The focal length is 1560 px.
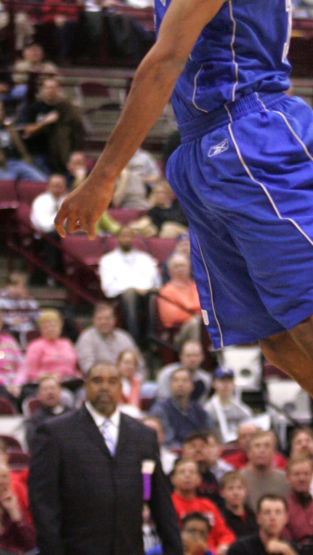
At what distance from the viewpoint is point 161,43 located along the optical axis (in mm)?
3559

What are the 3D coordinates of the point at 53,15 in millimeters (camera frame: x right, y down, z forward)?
(-1007, -2561, 15196)

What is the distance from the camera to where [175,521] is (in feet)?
27.0

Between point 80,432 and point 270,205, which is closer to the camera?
point 270,205

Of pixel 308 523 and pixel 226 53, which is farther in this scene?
pixel 308 523

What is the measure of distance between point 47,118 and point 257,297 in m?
9.58

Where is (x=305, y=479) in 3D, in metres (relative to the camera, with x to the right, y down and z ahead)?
(0.90, 1.22, 9.61)

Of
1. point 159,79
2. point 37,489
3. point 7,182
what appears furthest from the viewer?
point 7,182

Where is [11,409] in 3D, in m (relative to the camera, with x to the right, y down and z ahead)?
(-0.98, 0.89, 10.66)

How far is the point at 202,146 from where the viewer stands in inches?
151

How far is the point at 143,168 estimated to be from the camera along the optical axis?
13784 mm

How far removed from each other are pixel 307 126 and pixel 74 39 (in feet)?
38.4

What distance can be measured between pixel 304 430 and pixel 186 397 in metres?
0.86

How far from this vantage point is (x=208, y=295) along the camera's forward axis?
13.1 feet

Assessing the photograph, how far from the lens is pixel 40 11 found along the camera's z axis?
15102 mm

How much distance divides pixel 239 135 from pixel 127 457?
4485mm

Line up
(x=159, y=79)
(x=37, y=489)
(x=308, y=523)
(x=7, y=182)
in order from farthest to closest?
(x=7, y=182), (x=308, y=523), (x=37, y=489), (x=159, y=79)

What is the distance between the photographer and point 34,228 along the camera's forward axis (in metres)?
12.8

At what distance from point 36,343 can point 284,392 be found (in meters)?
2.27

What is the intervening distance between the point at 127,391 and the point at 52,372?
54 cm

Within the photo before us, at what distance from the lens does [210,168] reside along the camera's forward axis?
379 centimetres

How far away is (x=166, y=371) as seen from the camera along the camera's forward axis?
10.9 metres

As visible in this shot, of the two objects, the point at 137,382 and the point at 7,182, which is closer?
the point at 137,382
